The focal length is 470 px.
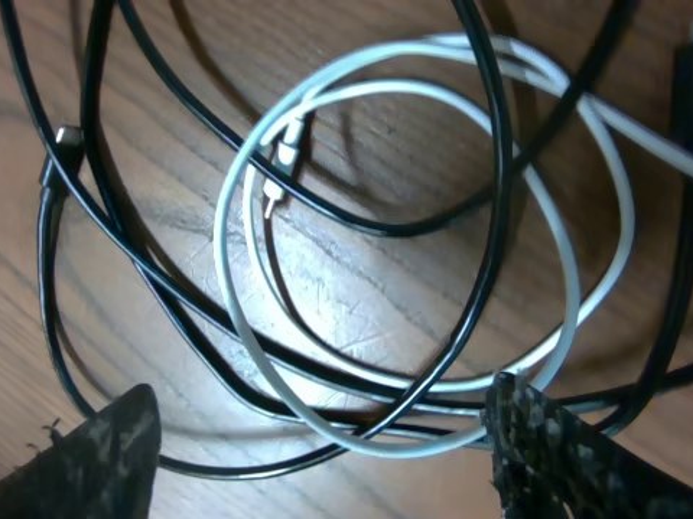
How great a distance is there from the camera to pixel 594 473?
0.07m

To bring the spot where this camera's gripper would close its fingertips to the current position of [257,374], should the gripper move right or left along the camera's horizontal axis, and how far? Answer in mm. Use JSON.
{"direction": "left", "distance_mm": 26}

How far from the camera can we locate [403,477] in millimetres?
166

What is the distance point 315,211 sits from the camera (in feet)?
0.49

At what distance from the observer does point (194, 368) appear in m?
0.18

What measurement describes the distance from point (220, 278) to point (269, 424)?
0.06 meters

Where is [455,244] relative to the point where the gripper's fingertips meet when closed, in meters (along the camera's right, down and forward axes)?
(0.039, -0.039, 0.046)

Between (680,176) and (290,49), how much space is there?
0.361 ft

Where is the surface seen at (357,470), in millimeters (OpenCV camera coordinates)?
(4, 77, 170)

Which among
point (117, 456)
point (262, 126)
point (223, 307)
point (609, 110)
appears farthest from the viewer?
point (223, 307)

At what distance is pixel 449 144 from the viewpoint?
0.440ft

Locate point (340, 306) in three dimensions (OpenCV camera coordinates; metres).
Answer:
(-0.002, 0.015, 0.155)

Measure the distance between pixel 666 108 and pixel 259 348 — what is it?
135mm

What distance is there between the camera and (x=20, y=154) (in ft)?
0.57

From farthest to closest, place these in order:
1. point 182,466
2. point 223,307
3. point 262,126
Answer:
point 182,466 → point 223,307 → point 262,126

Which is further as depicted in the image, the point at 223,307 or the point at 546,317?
the point at 223,307

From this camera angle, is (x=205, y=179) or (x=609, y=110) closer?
(x=609, y=110)

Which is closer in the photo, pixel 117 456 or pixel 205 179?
pixel 117 456

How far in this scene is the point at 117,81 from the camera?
15.5 centimetres

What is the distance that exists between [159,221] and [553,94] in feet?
0.43

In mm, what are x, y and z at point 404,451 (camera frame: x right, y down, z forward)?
(19, 64, 157)

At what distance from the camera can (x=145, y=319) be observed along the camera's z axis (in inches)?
7.00

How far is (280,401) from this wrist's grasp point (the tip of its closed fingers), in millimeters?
81

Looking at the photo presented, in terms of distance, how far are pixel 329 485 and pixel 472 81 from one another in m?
0.15

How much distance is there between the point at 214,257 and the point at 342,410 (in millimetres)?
70

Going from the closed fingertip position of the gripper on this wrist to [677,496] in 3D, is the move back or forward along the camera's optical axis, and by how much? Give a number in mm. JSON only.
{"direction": "back", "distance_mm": 36}

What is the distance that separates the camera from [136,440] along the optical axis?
0.09m
